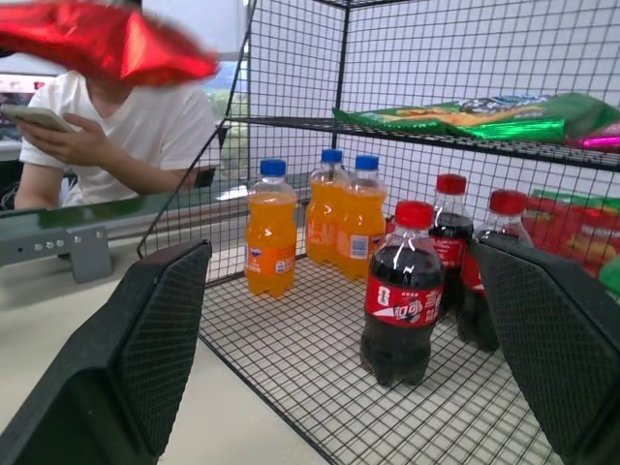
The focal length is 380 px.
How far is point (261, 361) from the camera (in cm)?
35.7
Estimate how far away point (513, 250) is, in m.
0.086
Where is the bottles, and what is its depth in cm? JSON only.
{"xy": [401, 290], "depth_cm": 32.3}
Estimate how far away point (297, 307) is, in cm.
45.2
